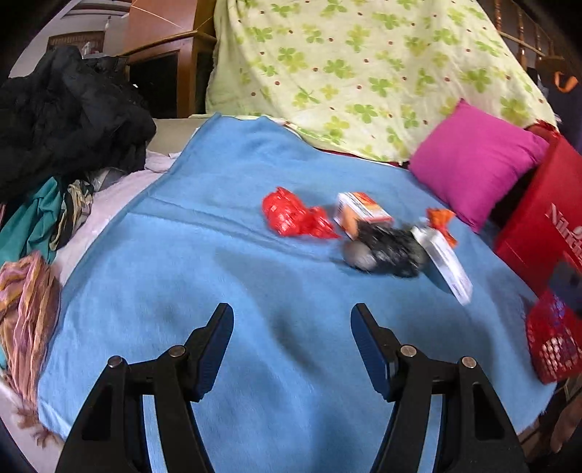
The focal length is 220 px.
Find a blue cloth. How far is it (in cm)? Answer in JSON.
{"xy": [294, 401], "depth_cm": 14.8}
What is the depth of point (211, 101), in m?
0.80
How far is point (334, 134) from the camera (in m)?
0.73
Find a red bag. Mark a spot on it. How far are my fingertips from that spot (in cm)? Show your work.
Where the fingertips would meet: pixel (290, 308), depth ≈ 13.1 cm
Red bag: pixel (286, 212), depth ≈ 29.2 cm
Forward = object depth − fingertip depth = 29.2 − 13.1 = 16.1 cm
Right of the fingertips ≈ -0.6 cm
Down from the fingertips ≈ -8.4 cm
Total distance = √(forward² + right² + down²) = √(16.1² + (-0.6)² + (-8.4)²) = 18.2 cm
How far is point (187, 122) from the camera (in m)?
0.60
